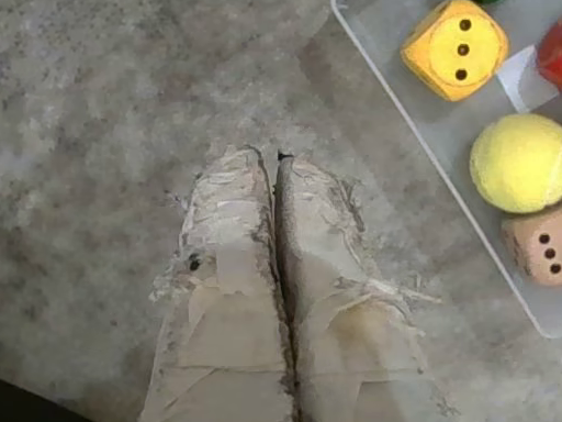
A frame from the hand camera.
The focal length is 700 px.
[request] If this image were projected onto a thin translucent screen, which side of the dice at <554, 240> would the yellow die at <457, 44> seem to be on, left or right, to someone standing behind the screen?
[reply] right
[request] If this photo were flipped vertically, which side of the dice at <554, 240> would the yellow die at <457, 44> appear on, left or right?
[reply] left
